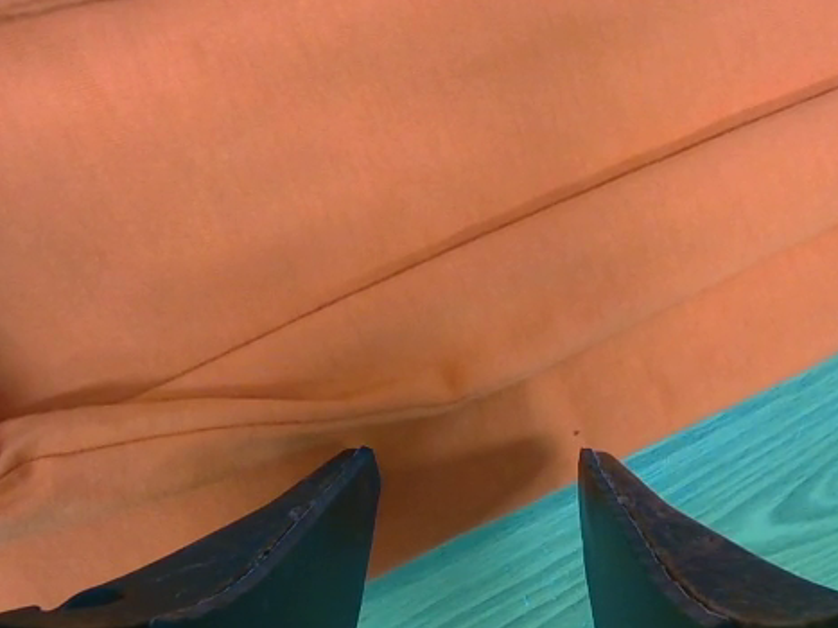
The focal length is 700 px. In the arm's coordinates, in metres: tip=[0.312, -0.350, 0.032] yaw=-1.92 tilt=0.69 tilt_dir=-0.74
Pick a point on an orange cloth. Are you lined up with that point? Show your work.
Orange cloth: pixel (472, 214)
Spot straight below the gripper: (463, 445)
Error right in the image ≈ 0.002 m
Error up in the image ≈ 0.052 m
Image right, in the arm's axes = (cos(yaw), sin(yaw)) = (cos(-1.92), sin(-1.92)) = (-0.342, -0.940)
Image up, in the arm's axes = (-sin(yaw), cos(yaw)) = (0.940, -0.342)
Move = error right × image right + error up × image up = 0.002 × (-0.342, -0.940) + 0.052 × (0.940, -0.342) = (0.048, -0.020) m
Goal = tip + move = (0.312, -0.350) + (0.048, -0.020) = (0.360, -0.370) m
Length of the move = √(0.048² + (-0.020)²) = 0.052 m
Lined up (within 0.02 m)? 0.052 ≥ 0.02, so no
